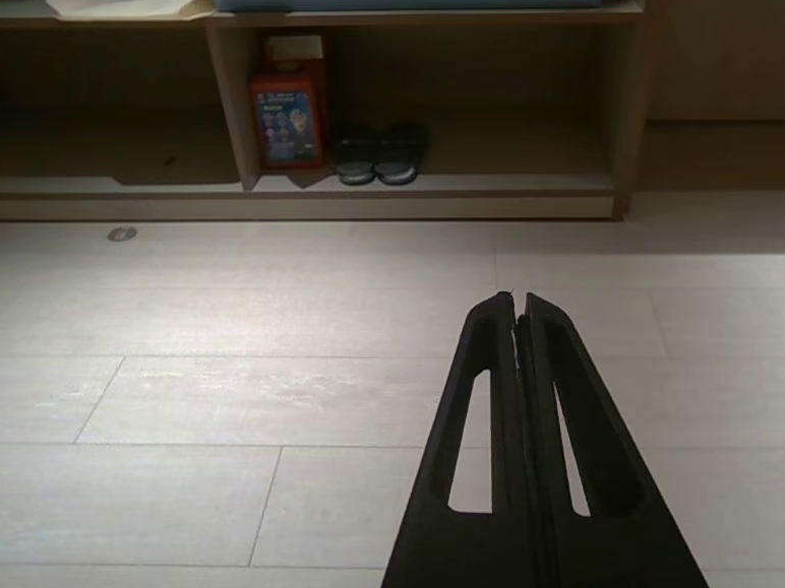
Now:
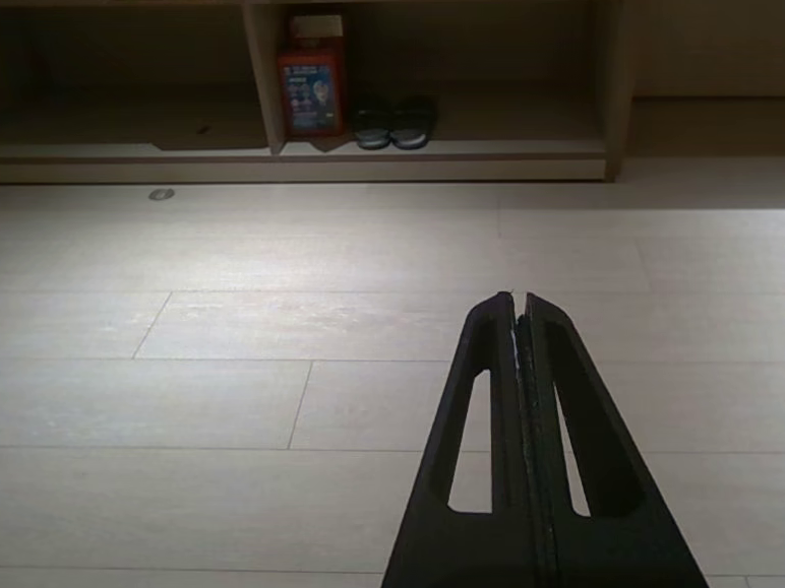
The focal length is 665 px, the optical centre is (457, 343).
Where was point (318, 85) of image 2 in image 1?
[295, 114]
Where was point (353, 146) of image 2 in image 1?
[334, 181]
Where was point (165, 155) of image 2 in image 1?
[125, 191]
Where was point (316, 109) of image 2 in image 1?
[294, 139]
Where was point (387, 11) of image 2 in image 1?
[373, 28]
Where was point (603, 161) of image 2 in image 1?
[611, 199]
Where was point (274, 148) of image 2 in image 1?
[246, 183]
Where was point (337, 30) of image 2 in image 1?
[316, 52]
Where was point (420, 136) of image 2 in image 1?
[408, 170]
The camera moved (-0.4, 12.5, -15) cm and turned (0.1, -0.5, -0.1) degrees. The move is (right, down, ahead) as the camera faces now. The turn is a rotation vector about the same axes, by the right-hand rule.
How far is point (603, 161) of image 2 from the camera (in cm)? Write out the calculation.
Same point in image 1: (611, 199)
Lens distortion: small
With the camera's turn undone = (611, 199) rotated by (-0.1, 0.5, 0.1) degrees = (617, 200)
Disparity in y = 200 - 161 = 39 px
Pixels from centre = 200 - 343 = -143 px
Depth = (focal length * move down - pixels from centre * move ahead) / disparity = (665 * 12.5 - (-143) * (-15)) / 39 = (8312.5 - 2145) / 39 = 6167.5 / 39 = 158.1 cm
